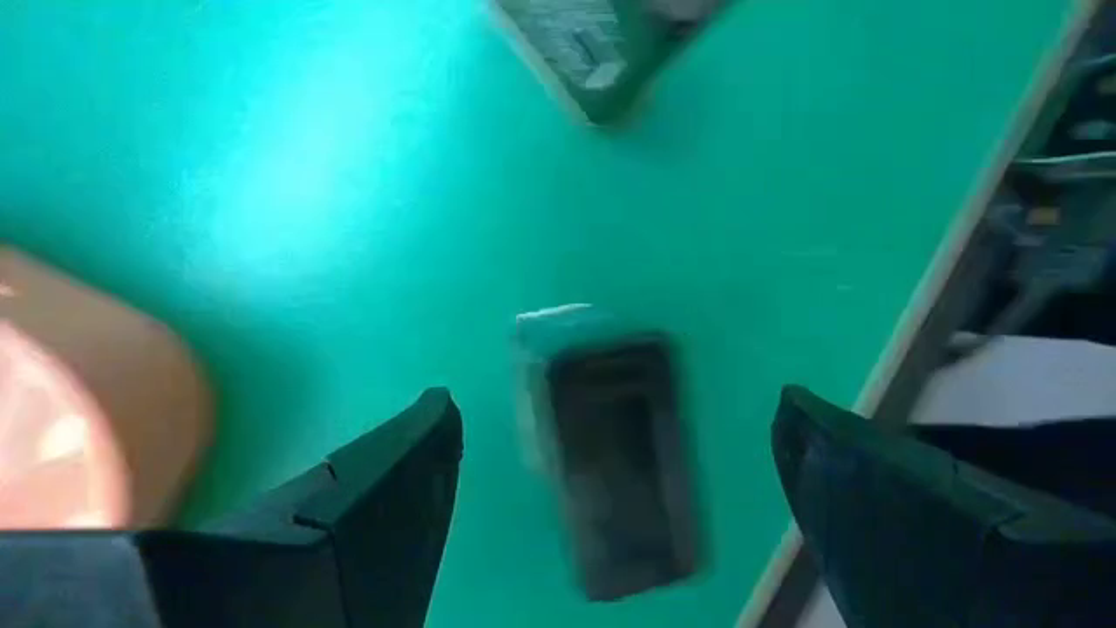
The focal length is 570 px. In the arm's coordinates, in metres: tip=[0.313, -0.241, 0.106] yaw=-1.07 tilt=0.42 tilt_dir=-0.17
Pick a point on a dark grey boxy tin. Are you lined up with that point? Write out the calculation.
Dark grey boxy tin: at (609, 457)
Spot straight below the gripper: (600, 409)
Error right in the picture ≈ 0.002 m
Error up in the picture ≈ -0.010 m
Picture right, in the arm's axes = (cos(yaw), sin(yaw)) = (cos(-1.07), sin(-1.07)) = (0.480, -0.877)
Picture up, in the arm's axes = (-sin(yaw), cos(yaw)) = (0.877, 0.480)
Move = error right × picture right + error up × picture up = 0.002 × (0.480, -0.877) + (-0.010) × (0.877, 0.480) = (-0.008, -0.007) m
Goal = tip + move = (0.313, -0.241) + (-0.008, -0.007) = (0.305, -0.248) m
Length of the move = √((-0.008)² + (-0.007)²) = 0.011 m
Lined up (within 0.02 m)? 0.011 < 0.02, so yes
